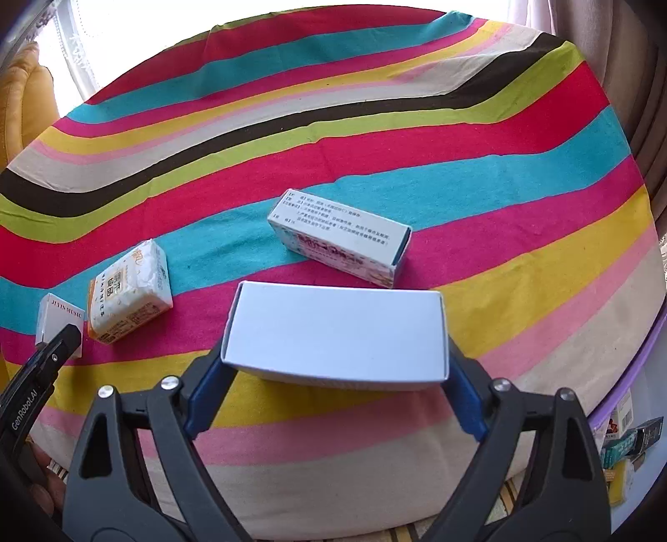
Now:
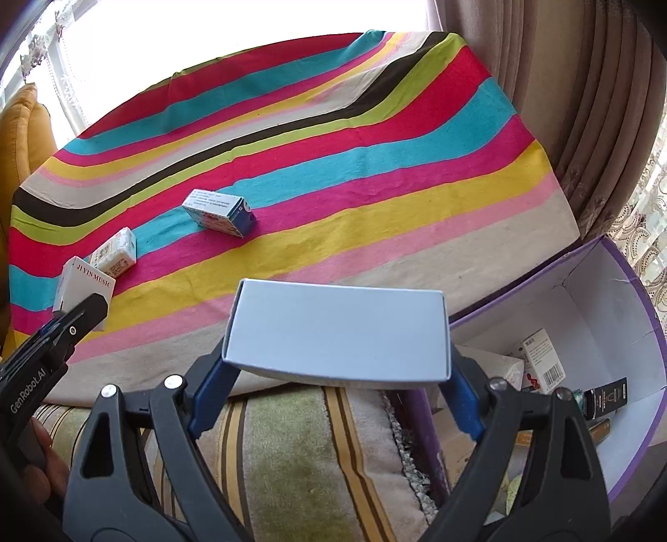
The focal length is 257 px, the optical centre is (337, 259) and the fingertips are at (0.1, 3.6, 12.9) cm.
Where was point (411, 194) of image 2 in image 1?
[568, 238]
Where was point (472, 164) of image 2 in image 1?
[595, 200]
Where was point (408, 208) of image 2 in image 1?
[571, 258]
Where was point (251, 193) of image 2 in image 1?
[375, 203]
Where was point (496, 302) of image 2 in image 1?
[632, 374]
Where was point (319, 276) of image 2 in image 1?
[514, 361]
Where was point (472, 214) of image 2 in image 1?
[612, 269]
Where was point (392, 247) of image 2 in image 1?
[571, 314]
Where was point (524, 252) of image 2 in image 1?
[642, 314]
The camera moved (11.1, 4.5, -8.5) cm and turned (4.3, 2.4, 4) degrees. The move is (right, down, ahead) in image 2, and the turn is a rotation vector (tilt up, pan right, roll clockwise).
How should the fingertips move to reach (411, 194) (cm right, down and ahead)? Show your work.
Match in image 1: (568, 238)
Lens distortion: too large to triangulate
Depth by eye ≈ 24.2 cm
Right of the camera ≈ 7.3 cm
Down from the camera ≈ -6.4 cm
From the fingertips = (right, down, depth) - fingertips = (7.3, -6.4, 24.2) - (0.1, 3.6, 12.9) = (7.2, -10.0, 11.3) cm
Would closing now pinch that exact spot? no
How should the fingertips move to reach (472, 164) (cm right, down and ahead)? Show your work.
Match in image 1: (595, 200)
Lens distortion: too large to triangulate
Depth by eye ≈ 27.0 cm
Right of the camera ≈ 16.7 cm
Down from the camera ≈ -11.8 cm
From the fingertips = (right, down, depth) - fingertips = (16.7, -11.8, 27.0) - (0.1, 3.6, 12.9) = (16.6, -15.4, 14.1) cm
Would closing now pinch that exact spot? no
